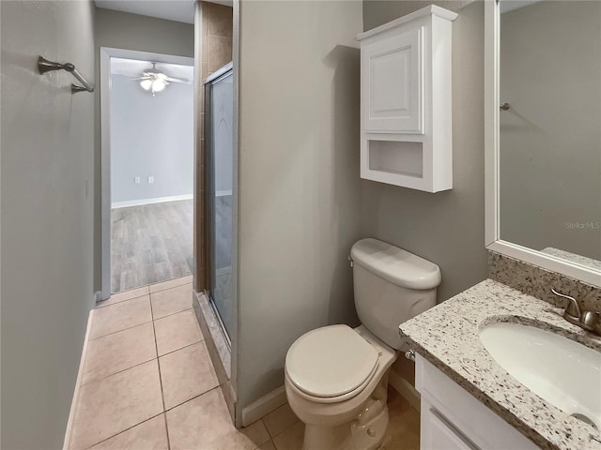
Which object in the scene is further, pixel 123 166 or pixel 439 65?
pixel 123 166

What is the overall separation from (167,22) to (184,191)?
15.0ft

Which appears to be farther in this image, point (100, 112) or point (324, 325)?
point (100, 112)

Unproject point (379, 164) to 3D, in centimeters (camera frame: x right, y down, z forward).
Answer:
(39, -30, 156)

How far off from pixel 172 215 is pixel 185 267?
8.50 ft

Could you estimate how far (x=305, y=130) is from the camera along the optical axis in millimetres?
1508

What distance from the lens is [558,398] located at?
0.79 meters

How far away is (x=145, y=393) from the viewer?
175 centimetres

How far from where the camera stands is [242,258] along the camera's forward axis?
143 cm

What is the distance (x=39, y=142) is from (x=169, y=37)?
2.14 m

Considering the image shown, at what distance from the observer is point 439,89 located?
1190 mm

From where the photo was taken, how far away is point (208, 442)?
1459mm

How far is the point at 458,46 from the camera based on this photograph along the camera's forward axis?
120cm

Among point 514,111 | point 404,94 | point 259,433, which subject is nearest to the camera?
point 514,111

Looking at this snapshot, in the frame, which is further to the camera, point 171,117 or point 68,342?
point 171,117

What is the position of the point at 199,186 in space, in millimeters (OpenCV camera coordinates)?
(-807, -312, 2502)

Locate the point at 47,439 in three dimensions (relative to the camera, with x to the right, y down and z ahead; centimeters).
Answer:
(-90, 76, 111)

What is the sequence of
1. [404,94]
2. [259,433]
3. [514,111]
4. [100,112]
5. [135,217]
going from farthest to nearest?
[135,217] > [100,112] > [259,433] > [404,94] > [514,111]

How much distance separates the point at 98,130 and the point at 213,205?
3.84 feet

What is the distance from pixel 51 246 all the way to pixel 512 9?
6.08 feet

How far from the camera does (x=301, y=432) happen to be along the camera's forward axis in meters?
1.51

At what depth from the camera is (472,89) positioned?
3.84ft

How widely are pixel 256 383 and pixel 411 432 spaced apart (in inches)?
30.7
